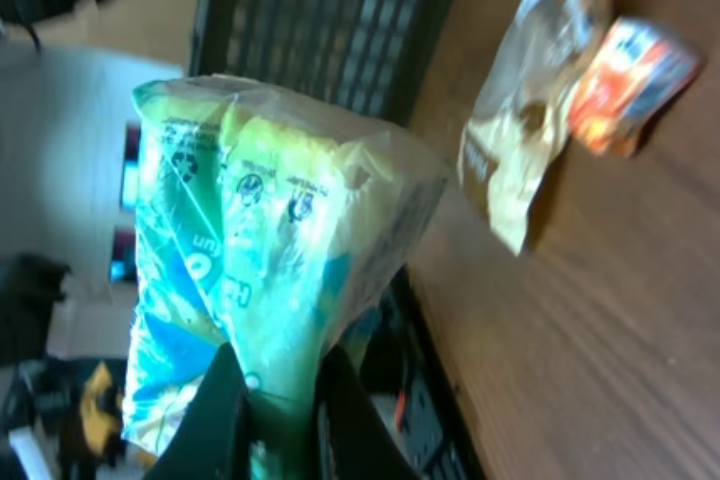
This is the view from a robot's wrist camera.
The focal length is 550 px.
> At what distance from the camera does the small orange snack packet at pixel 646,66 appear? (in cm) Tell me briefly.
Approximately 31.5 centimetres.
> The small orange snack packet at pixel 646,66, length end to end? (in cm) Tell me briefly.
Best guess, 7.7 centimetres.
> What's the grasp width for the small orange snack packet at pixel 646,66? (in cm) Tell me briefly.
About 5.0 centimetres, judging by the image.
